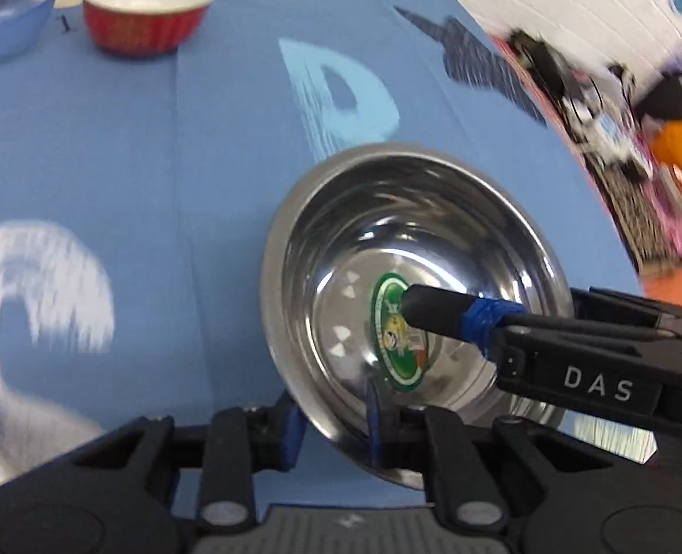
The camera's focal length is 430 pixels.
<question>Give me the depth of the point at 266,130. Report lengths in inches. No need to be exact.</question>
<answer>Around 11 in.</answer>
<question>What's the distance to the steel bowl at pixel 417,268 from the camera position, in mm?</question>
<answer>Somewhere near 205 mm.</answer>
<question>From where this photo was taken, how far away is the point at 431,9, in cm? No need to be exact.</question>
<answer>54 cm from the camera.</answer>
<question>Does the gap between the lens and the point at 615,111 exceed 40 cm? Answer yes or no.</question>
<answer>Yes.</answer>
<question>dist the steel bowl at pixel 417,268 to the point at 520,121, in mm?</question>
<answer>I get 345 mm.</answer>
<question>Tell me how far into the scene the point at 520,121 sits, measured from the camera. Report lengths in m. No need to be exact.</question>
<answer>I'd estimate 0.45 m.</answer>
